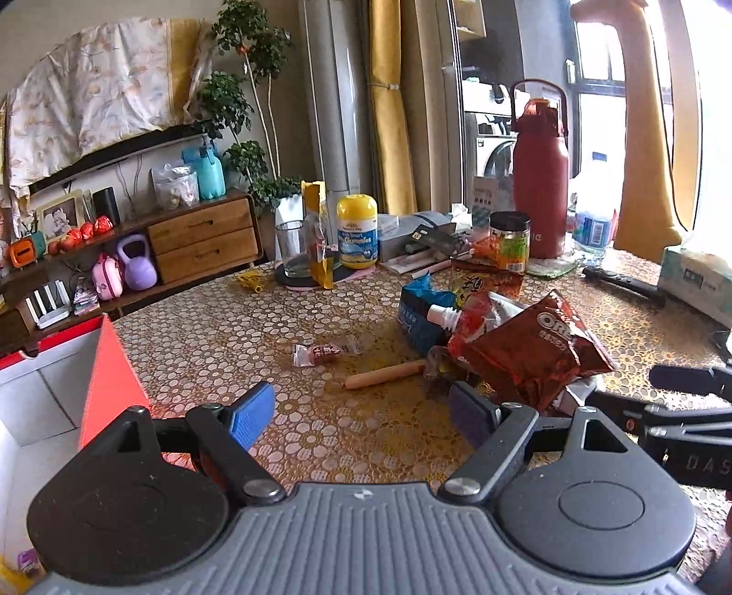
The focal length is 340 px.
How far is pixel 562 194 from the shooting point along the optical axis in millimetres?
462

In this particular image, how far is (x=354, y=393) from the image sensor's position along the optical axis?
29.3cm

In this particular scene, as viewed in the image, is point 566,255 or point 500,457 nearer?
point 500,457

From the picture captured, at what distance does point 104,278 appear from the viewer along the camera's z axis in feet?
4.105

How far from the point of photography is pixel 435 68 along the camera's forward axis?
1271 mm

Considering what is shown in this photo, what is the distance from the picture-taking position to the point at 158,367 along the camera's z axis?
34.6 centimetres

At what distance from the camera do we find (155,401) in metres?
0.295

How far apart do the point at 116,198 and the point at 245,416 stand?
1.898m

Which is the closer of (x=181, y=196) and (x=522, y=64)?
(x=181, y=196)

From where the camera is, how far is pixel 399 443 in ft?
0.790

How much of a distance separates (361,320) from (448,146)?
136.5cm

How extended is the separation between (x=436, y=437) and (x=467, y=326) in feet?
0.310

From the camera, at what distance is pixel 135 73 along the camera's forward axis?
3.537ft

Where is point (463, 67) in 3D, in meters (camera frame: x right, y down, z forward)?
(0.464, -1.096, 1.258)

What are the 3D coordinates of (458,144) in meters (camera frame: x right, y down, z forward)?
(0.440, -0.736, 1.411)

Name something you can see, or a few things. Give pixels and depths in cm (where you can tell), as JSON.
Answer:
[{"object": "spouted pouch", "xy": [462, 315], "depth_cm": 28.4}, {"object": "sausage stick", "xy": [384, 373], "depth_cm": 29.9}, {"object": "small candy wrapper", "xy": [324, 354], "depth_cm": 33.2}, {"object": "blue pack", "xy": [419, 315], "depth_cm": 32.4}, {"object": "glass", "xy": [291, 246]}, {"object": "red box", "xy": [109, 366], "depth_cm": 20.5}]

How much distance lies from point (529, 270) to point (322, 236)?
308 mm

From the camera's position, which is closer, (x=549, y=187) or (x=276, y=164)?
(x=549, y=187)
